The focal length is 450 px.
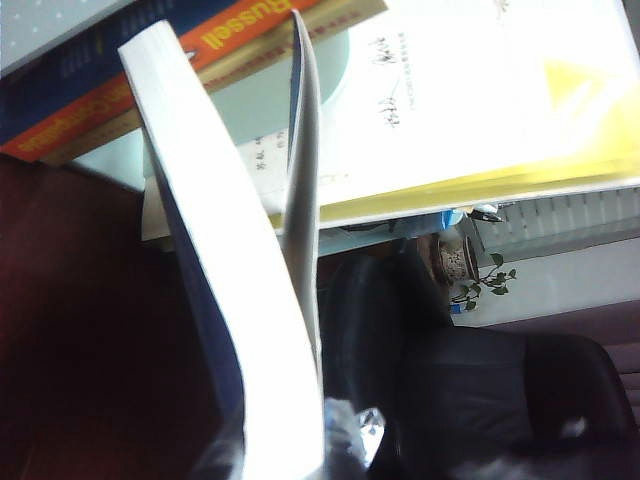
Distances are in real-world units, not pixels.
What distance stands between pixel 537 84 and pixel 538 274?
62.96 inches

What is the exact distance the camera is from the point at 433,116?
255 mm

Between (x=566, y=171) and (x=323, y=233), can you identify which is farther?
(x=323, y=233)

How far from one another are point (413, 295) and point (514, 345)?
35.3cm

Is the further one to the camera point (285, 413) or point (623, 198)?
point (623, 198)

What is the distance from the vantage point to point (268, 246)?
0.096 meters

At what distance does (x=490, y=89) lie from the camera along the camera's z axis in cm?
25.0

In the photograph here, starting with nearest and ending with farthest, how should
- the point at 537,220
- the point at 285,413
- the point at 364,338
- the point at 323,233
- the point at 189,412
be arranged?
the point at 285,413 < the point at 189,412 < the point at 323,233 < the point at 364,338 < the point at 537,220

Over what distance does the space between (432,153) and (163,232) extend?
0.609ft

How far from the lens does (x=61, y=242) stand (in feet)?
0.880

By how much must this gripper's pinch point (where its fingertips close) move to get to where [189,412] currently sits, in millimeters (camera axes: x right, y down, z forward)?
(-91, 86, 236)

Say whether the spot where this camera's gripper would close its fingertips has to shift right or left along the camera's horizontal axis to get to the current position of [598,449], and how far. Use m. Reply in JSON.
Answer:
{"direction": "right", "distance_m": 0.142}

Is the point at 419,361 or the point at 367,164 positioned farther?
the point at 419,361

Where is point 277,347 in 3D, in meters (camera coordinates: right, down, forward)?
(-0.010, 0.021, 0.090)

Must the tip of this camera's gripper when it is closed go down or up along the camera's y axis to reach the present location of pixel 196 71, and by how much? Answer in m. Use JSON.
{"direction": "up", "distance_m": 0.108}

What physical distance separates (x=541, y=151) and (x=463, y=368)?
133.4 centimetres

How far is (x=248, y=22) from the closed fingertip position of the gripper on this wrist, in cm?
14.0

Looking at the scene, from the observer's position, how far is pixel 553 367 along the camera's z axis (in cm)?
137.9

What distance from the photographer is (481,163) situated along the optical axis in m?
0.248

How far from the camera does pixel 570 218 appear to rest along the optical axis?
171.1 cm

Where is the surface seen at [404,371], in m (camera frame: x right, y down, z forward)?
(0.253, 0.434, 1.512)

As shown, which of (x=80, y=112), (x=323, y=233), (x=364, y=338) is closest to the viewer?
(x=80, y=112)

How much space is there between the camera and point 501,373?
141.3 cm

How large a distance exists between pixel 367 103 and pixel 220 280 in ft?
0.651

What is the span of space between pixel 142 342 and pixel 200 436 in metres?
0.087

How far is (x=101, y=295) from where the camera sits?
0.935ft

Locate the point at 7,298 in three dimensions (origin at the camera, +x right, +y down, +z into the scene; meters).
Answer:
(-0.166, 0.030, 0.235)
